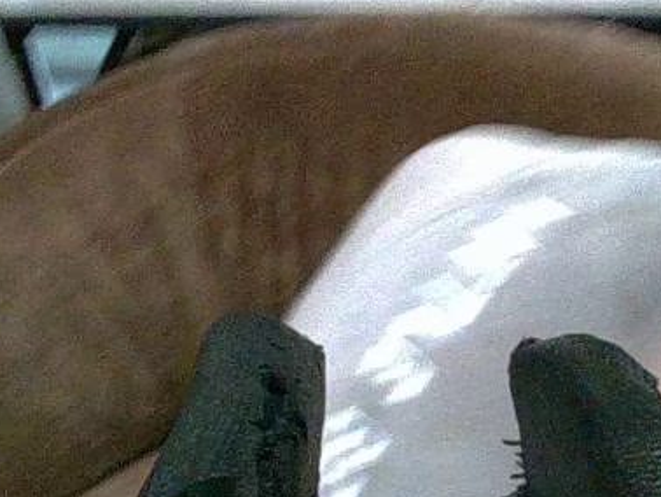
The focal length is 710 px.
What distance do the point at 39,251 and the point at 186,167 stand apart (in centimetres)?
14.2

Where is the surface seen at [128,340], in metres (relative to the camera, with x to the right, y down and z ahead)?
(-0.182, 0.084, 0.647)

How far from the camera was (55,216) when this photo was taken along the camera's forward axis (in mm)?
617

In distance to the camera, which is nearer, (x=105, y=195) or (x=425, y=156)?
(x=425, y=156)

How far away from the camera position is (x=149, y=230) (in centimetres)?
63.8

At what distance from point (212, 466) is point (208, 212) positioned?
0.588m

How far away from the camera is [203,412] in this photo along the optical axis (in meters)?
0.070

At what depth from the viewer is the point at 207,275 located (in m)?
0.649

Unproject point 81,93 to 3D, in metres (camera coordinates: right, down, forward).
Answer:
(-0.228, -0.141, 0.668)

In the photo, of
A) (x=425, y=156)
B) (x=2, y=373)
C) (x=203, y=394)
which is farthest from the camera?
(x=2, y=373)

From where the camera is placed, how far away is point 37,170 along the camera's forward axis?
620mm

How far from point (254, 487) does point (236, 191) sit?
585 mm

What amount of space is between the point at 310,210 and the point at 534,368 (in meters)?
0.535

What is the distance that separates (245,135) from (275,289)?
13.9cm

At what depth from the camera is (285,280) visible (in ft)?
2.093

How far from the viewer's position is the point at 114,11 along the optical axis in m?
0.891

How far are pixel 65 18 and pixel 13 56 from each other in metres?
0.101

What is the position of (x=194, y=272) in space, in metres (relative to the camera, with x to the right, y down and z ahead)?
(-0.122, 0.022, 0.648)

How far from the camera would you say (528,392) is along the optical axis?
0.307ft

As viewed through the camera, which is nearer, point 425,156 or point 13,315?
point 425,156

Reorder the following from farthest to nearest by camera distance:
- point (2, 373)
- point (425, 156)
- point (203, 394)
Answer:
point (2, 373), point (425, 156), point (203, 394)

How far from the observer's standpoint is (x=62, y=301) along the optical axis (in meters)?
0.618

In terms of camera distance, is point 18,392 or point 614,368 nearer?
point 614,368
